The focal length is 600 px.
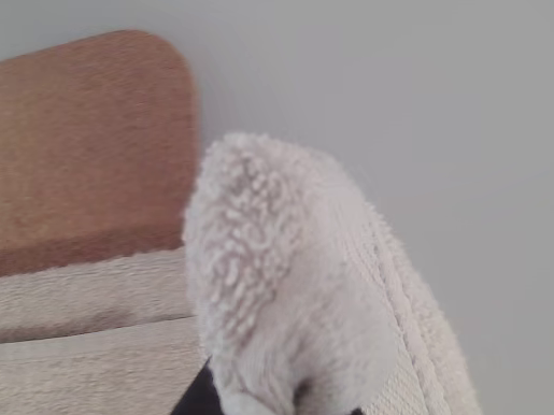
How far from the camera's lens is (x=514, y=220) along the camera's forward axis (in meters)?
0.221

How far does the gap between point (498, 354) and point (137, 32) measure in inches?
8.24

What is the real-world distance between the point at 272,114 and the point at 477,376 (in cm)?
13.5

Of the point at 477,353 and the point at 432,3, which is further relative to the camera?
the point at 432,3

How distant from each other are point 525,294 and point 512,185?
0.147 ft

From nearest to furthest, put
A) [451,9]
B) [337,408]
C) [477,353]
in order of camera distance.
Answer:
[337,408], [477,353], [451,9]

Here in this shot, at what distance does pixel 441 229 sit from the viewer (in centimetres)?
22.7

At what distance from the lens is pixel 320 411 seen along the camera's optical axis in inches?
2.62

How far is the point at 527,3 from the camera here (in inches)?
9.37

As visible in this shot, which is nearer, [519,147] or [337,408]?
[337,408]

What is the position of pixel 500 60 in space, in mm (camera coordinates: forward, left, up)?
(235, -97, 65)

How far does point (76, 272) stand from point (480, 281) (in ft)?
0.536

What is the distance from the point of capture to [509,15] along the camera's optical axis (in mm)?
238

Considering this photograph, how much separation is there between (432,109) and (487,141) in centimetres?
2.7

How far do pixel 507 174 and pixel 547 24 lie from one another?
0.079 m

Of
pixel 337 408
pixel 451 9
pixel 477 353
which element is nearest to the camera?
pixel 337 408

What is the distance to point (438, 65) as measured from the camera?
0.783ft

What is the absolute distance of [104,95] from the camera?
9.86 inches

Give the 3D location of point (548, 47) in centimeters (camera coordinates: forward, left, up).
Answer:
(23.3, -12.2, 7.4)

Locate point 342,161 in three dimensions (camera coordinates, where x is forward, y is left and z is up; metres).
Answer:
(0.235, -0.026, 0.018)

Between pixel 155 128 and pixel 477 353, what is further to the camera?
pixel 155 128

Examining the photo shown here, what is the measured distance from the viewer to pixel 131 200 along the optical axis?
0.238 metres

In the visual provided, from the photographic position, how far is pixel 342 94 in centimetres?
24.1
